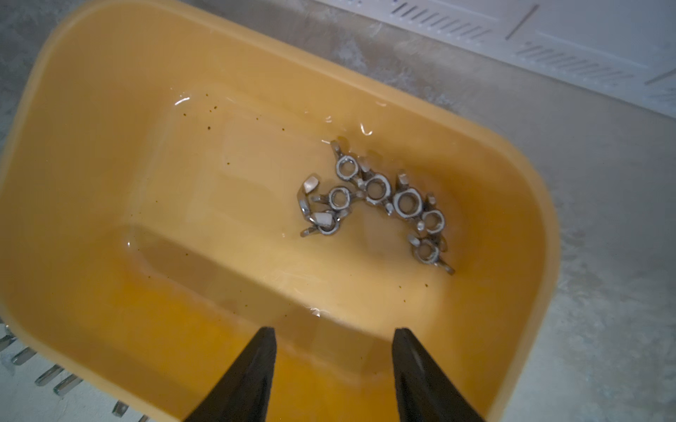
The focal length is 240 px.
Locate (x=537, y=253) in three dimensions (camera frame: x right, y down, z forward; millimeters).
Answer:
(84, 17, 98)

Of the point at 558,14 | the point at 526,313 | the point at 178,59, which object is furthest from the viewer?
the point at 178,59

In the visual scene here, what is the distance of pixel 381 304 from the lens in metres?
0.16

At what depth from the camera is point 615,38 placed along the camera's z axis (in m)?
0.12

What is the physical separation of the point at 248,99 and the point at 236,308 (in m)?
0.14

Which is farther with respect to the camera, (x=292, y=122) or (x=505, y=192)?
(x=292, y=122)

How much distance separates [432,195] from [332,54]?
0.11 m

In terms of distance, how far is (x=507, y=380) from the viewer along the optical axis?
0.10m

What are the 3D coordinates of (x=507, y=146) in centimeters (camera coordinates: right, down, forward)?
(6.9, -2.3, 9.5)

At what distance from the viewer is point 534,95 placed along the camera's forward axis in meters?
0.16

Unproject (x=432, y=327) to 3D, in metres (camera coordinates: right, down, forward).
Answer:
(0.064, 0.073, 0.156)

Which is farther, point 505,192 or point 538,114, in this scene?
point 538,114

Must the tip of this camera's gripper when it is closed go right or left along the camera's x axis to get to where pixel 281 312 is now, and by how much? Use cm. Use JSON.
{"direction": "left", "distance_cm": 3.7}

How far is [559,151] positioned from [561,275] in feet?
0.25

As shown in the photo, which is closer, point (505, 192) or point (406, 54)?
point (505, 192)

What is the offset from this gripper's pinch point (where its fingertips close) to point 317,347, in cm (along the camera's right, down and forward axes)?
(-1.2, 3.9, 7.0)

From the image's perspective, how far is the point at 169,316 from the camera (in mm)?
154

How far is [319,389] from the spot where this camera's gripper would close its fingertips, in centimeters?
7.8

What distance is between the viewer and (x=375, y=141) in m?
0.15

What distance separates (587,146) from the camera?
0.15m

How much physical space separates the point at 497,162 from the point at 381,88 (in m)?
0.06

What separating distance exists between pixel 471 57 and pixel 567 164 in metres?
0.09

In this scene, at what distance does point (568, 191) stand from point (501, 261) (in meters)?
0.09

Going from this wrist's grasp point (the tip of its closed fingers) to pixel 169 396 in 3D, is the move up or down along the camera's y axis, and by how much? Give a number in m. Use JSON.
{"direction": "down", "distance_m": 0.032}

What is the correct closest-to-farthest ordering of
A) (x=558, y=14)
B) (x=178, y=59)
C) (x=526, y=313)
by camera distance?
1. (x=526, y=313)
2. (x=558, y=14)
3. (x=178, y=59)

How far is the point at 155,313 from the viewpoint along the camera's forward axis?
151mm

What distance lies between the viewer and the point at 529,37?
0.14 meters
